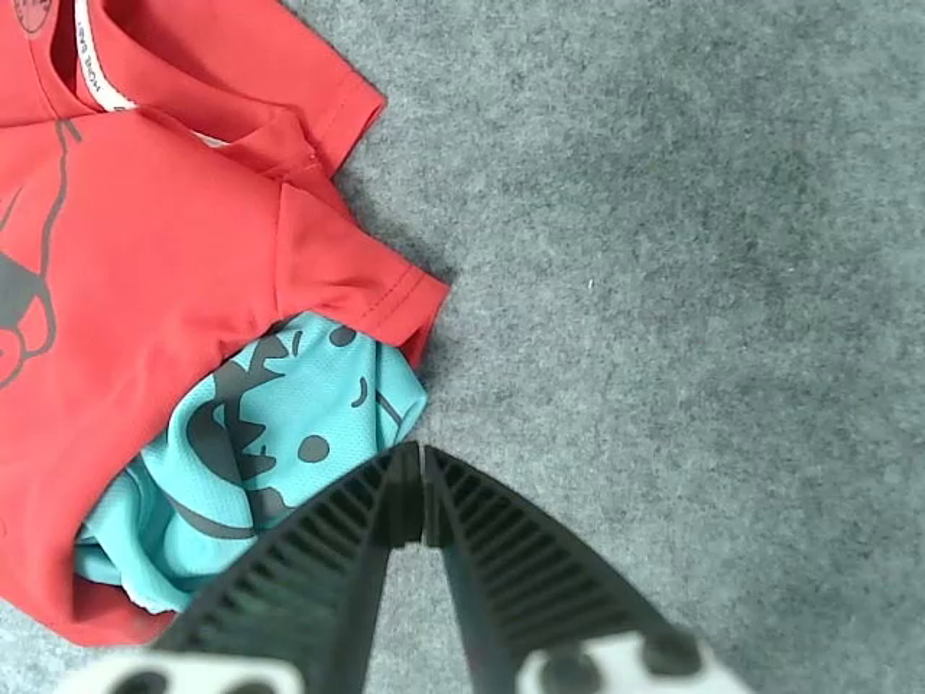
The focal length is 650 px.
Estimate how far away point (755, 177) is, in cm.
23.8
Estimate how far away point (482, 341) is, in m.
0.253
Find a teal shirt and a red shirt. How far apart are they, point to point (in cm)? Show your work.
Teal shirt: at (276, 463), depth ≈ 21.7 cm
Red shirt: at (161, 246), depth ≈ 21.2 cm
Offset across the image ≈ 8.0 cm
Depth offset = 21.7 - 21.2 = 0.5 cm
Straight-line distance = sqrt(offset across the image^2 + depth offset^2) = sqrt(8.0^2 + 0.5^2) = 8.0 cm
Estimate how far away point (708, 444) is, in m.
0.251
